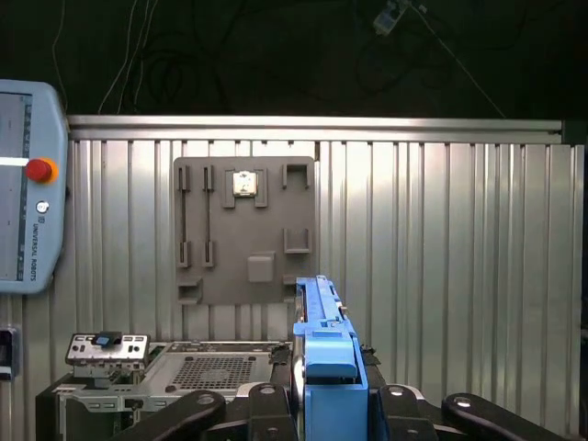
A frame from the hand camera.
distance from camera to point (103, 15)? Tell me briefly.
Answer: The depth is 1356 mm.
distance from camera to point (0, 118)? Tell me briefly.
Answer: The depth is 495 mm.
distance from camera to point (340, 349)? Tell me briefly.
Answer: The depth is 127 mm.
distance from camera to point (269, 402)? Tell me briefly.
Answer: The depth is 106 mm.
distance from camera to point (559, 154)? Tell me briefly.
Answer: The depth is 561 mm.
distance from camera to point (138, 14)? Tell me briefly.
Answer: The depth is 1353 mm.
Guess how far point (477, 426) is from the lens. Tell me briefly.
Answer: Looks like 101 mm.
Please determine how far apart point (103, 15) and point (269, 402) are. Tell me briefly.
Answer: Around 1668 mm.
